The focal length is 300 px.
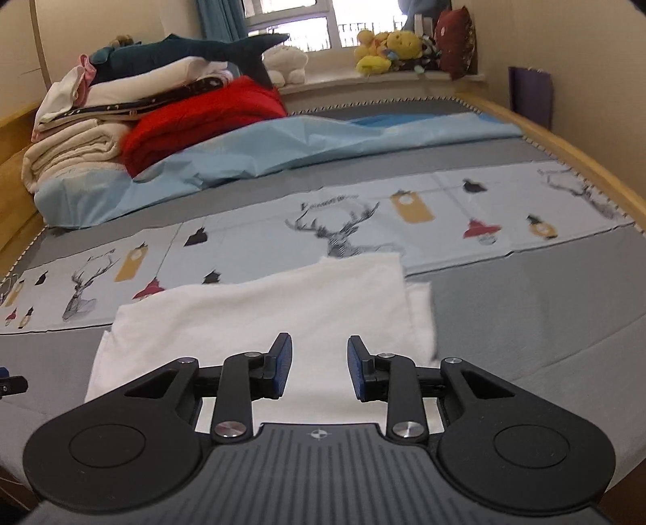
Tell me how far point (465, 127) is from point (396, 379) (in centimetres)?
101.6

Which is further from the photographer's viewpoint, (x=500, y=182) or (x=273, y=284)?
(x=500, y=182)

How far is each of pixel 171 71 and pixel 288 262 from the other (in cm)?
82.8

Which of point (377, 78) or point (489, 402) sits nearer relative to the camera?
point (489, 402)

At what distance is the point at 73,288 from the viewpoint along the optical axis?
0.576 m

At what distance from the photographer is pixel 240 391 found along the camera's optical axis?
0.073m

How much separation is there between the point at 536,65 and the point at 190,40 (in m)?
1.440

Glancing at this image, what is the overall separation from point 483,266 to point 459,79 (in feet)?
4.146

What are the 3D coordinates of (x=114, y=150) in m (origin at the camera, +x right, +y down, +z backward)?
(-0.739, -0.432, -0.834)

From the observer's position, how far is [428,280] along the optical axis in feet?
1.366

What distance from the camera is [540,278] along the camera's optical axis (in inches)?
14.61

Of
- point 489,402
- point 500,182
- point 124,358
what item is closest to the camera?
point 489,402

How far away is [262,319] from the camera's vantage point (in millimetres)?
404

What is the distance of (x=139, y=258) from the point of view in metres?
0.609

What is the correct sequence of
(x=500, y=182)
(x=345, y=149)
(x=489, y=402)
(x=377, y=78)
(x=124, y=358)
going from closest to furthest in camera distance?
(x=489, y=402) → (x=124, y=358) → (x=500, y=182) → (x=345, y=149) → (x=377, y=78)

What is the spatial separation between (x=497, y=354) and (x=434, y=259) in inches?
7.33

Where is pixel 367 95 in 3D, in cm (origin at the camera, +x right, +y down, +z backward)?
(22.0, -81.8, -122.7)

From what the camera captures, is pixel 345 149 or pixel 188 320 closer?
pixel 188 320

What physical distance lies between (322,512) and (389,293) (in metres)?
0.358

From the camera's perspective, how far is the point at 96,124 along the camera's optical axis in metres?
0.782

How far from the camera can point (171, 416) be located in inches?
2.25

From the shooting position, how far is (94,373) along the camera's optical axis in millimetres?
351

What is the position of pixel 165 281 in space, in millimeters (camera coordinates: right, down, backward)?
(-296, 20, -525)
